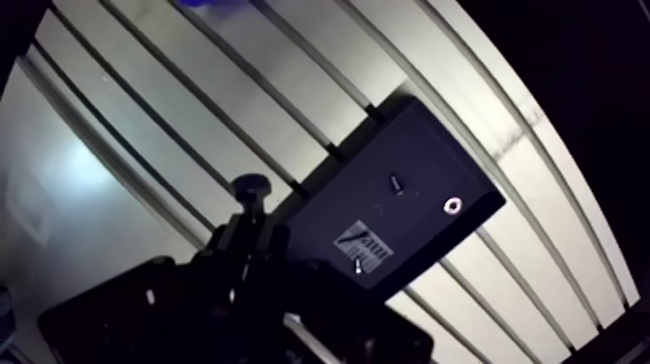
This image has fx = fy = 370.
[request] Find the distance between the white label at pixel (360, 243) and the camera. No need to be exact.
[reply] approximately 36 centimeters
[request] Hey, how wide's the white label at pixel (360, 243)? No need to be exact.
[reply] approximately 4 centimeters
